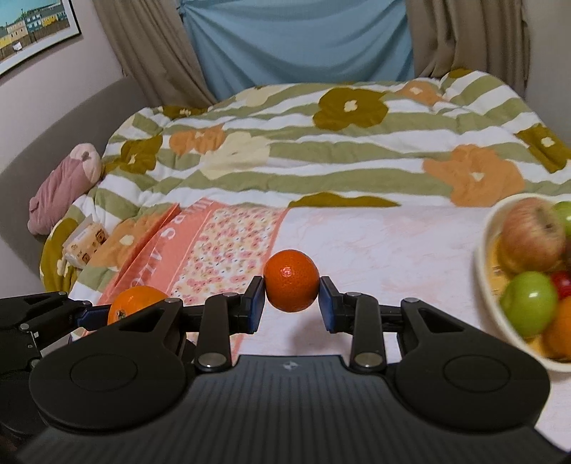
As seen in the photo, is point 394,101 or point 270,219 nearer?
point 270,219

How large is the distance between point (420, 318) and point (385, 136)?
0.710 metres

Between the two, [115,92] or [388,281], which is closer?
[388,281]

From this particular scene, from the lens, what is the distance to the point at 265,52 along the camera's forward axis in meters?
1.219

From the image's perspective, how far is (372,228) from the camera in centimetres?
27.9

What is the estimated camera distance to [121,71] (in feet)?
3.882

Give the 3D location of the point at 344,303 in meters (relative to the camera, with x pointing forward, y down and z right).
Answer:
(0.105, 0.034, 0.023)

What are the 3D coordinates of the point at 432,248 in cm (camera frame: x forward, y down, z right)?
(24.2, 2.7, 14.5)

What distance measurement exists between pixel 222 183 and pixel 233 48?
962 millimetres

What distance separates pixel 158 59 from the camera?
1141mm

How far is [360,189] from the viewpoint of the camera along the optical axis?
595 mm

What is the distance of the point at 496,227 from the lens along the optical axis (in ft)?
0.690

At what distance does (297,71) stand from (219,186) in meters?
0.902

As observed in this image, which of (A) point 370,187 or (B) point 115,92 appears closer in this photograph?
(A) point 370,187

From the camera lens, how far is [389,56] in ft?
3.669

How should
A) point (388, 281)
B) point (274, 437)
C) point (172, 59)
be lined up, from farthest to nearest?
point (172, 59)
point (388, 281)
point (274, 437)

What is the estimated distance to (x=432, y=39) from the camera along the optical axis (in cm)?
81.8

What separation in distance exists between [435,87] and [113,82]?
5.240ft

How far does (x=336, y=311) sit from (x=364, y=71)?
142.2 cm

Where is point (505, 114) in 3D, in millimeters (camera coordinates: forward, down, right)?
(652, -380, 768)

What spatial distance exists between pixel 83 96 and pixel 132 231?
36.30 inches

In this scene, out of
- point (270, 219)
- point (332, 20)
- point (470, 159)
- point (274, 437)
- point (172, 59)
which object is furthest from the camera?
point (172, 59)

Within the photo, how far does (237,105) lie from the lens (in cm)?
114.7
